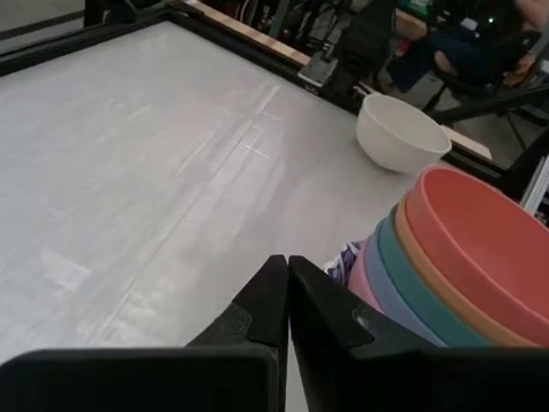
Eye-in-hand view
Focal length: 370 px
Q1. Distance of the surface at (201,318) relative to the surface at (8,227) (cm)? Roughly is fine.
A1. 18cm

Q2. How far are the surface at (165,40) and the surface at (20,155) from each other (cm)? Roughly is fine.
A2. 41cm

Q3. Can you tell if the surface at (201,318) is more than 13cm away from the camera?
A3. yes

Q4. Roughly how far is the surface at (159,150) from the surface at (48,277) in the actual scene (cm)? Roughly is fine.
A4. 21cm

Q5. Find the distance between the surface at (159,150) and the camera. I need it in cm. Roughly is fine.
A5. 44cm

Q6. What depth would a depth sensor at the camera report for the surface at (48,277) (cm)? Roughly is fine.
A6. 28cm

